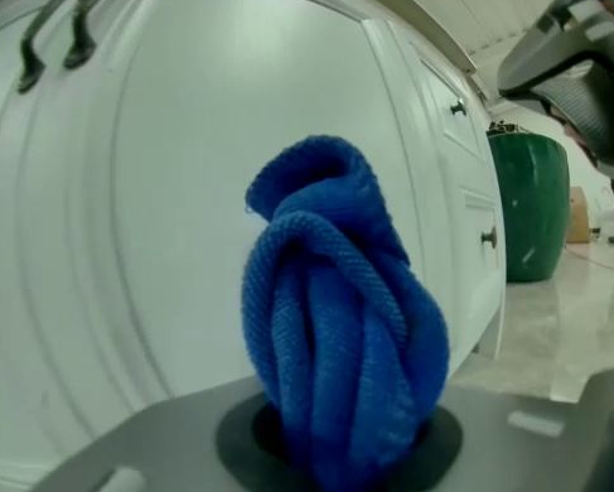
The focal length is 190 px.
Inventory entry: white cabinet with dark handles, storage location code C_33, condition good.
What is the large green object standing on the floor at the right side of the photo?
A large plant pot
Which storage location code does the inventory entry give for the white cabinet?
The storage location code given for the white cabinet is C_33.
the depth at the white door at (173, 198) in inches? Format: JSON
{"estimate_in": 2.9}
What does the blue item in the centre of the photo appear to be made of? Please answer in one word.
Fabric
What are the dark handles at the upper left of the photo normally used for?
Pulling cabinet doors open
